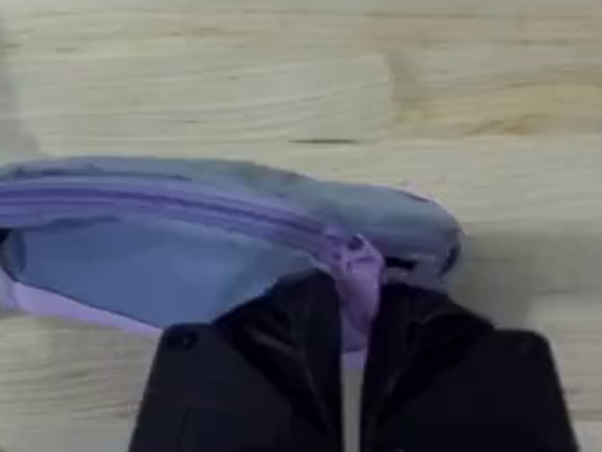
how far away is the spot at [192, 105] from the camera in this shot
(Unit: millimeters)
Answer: About 342 mm.
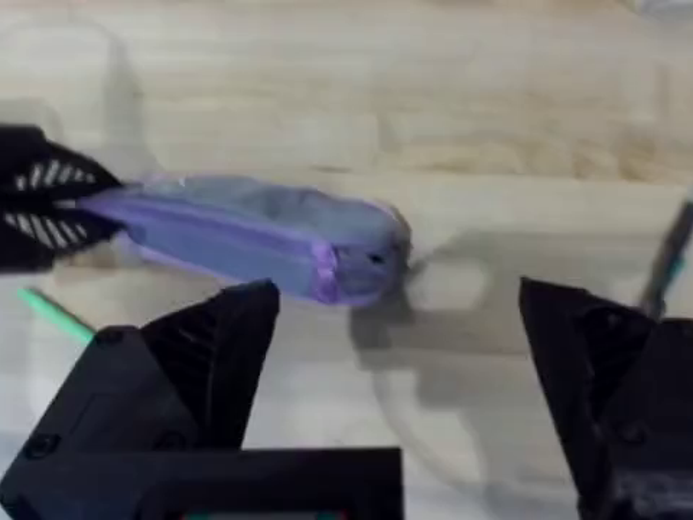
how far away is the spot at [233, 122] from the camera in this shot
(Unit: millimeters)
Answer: About 433 mm.
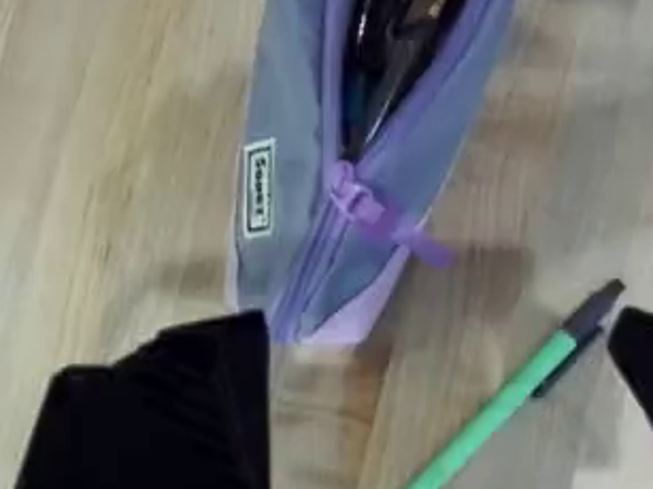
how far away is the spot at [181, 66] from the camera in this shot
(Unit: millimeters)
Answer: About 384 mm.
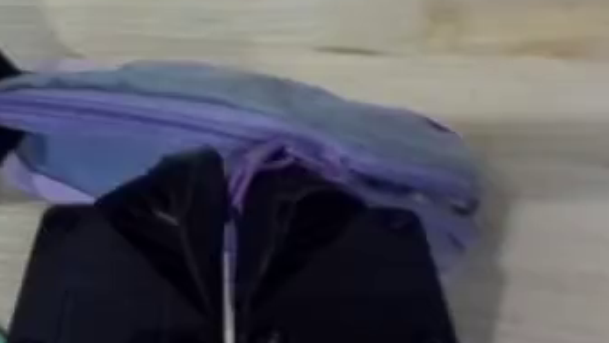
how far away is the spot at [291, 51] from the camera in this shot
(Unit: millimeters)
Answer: About 318 mm.
